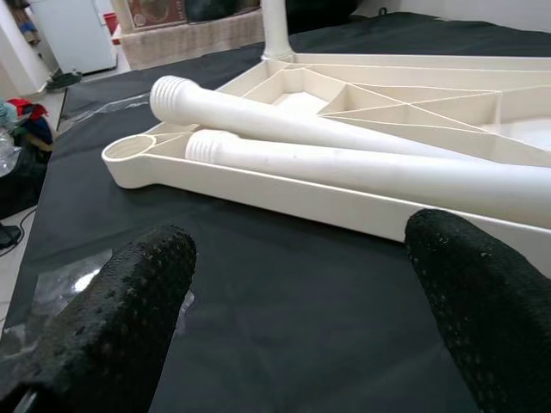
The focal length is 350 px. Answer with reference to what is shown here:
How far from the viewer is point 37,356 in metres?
0.05

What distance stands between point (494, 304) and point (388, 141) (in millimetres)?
205

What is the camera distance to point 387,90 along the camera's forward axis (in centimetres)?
38.0

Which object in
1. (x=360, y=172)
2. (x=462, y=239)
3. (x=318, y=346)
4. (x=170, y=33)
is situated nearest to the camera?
(x=462, y=239)

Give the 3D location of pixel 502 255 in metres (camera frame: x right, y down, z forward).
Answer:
(0.045, 0.010, 0.070)

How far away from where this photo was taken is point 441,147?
27.5 cm

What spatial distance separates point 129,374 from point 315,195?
18.4cm

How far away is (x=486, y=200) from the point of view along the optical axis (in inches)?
7.85

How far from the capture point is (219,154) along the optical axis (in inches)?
11.41

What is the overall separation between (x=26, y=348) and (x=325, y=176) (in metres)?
0.22

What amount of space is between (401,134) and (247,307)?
18.3 centimetres

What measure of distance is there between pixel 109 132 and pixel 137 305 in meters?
0.46

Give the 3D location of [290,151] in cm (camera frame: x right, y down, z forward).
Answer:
(1.0, -4.0, 26.0)

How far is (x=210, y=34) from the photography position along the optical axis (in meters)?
1.11

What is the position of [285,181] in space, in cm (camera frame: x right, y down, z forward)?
(0.5, -1.6, 24.1)

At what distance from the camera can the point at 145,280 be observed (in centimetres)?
7.0

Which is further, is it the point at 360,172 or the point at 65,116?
the point at 65,116

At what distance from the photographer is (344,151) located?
0.797 ft

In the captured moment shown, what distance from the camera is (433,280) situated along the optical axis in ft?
0.28

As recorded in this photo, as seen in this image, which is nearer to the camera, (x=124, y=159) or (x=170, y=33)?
(x=124, y=159)

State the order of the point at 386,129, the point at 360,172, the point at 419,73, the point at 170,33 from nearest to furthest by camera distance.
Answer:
the point at 360,172 < the point at 386,129 < the point at 419,73 < the point at 170,33

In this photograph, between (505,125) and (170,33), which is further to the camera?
(170,33)

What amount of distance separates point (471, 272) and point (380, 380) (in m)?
0.12
